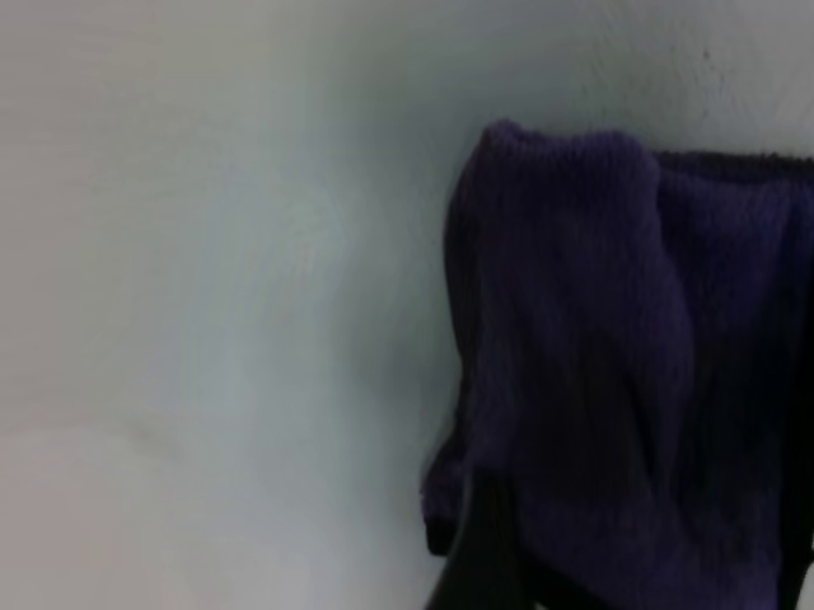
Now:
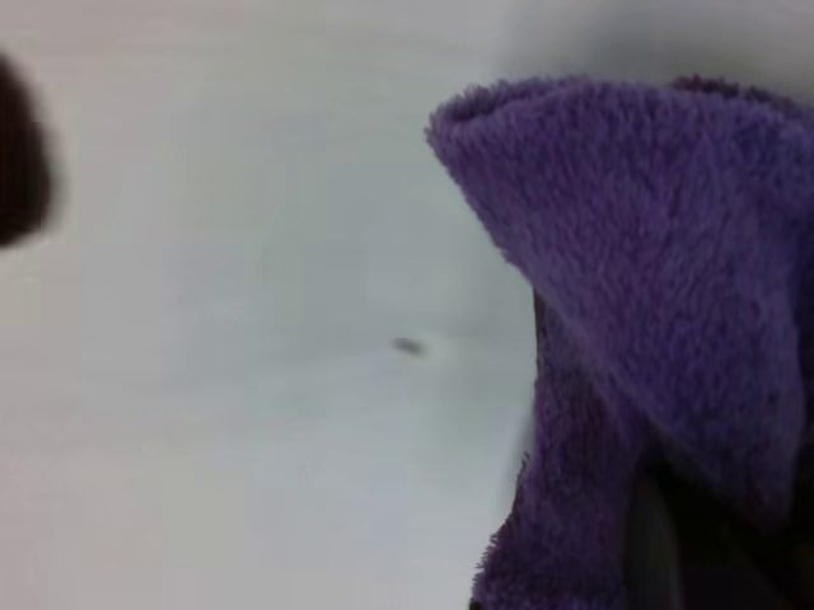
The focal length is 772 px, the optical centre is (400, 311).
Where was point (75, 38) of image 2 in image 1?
out of view
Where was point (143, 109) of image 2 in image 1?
out of view
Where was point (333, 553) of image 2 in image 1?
out of view
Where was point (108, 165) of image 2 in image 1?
out of view
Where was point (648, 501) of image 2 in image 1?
on the gripper
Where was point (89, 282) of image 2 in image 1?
out of view
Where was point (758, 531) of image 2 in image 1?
on the gripper
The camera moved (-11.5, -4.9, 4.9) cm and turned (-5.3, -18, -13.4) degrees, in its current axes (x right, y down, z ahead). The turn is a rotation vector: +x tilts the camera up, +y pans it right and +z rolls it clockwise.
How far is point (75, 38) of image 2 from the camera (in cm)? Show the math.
Same point in image 1: out of view, so can't triangulate
Depth ~ 18.0 cm
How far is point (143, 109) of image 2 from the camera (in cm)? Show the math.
Same point in image 1: out of view, so can't triangulate
Depth ~ 18.0 cm
